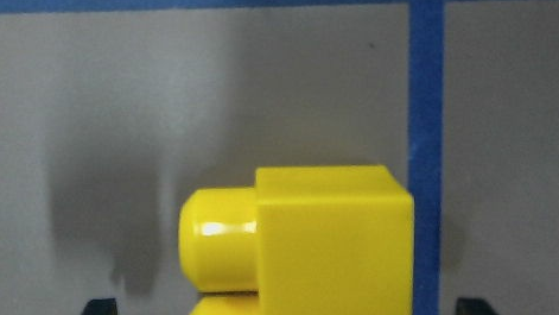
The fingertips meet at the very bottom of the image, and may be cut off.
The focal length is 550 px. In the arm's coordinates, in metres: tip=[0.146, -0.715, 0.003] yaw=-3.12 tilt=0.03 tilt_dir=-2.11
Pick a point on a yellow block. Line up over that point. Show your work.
Yellow block: at (317, 238)
Spot straight below the gripper: (290, 306)
Gap right in the image ≈ 0.006 m
Gap up in the image ≈ 0.028 m
Image right, in the arm's axes = (cos(yaw), sin(yaw)) = (cos(-3.12), sin(-3.12)) = (-1.000, -0.022)
Image up, in the arm's axes = (-sin(yaw), cos(yaw)) = (0.022, -1.000)
Move = gap right · image right + gap up · image up = 0.006 · (-1.000, -0.022) + 0.028 · (0.022, -1.000) = (-0.005, -0.028) m
New position = tip + move = (0.146, -0.715) + (-0.005, -0.028) = (0.141, -0.743) m
Length of the move = √((-0.005)² + (-0.028)²) = 0.028 m
Lined up before moving (within 0.02 m)? 0.028 ≥ 0.02, so no
